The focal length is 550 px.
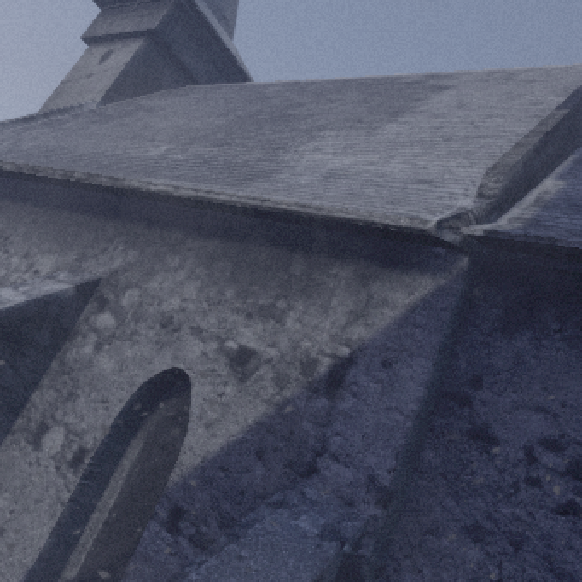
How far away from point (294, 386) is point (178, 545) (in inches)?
59.8

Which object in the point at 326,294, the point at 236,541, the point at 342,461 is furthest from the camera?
the point at 326,294

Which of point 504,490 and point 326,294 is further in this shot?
point 326,294

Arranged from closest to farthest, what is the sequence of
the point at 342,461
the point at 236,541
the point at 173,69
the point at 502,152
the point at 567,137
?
the point at 236,541, the point at 342,461, the point at 502,152, the point at 567,137, the point at 173,69

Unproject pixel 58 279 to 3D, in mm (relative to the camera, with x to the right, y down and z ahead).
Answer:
(-2815, -197, 6895)

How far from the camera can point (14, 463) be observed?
6176 mm

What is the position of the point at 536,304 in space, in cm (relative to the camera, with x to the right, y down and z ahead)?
(199, 9, 435)

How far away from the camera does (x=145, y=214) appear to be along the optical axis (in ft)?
23.2

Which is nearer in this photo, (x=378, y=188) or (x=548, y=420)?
(x=548, y=420)

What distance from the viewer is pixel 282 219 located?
18.3 ft

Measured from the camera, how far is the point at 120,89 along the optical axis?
51.0 ft

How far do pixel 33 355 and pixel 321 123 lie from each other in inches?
210

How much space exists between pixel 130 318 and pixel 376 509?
3.51 m

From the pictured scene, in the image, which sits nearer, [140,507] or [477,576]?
[477,576]

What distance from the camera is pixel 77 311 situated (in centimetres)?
673

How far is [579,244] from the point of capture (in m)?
3.83

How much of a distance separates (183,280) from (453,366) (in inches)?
121

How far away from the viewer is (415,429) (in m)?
4.22

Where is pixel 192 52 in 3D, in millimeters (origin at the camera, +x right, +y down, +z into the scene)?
(-3107, -7584, 16594)

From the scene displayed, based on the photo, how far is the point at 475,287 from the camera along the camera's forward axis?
184 inches

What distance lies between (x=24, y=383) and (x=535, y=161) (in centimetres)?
610

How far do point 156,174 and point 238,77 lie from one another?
12543 millimetres

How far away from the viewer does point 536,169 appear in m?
5.63
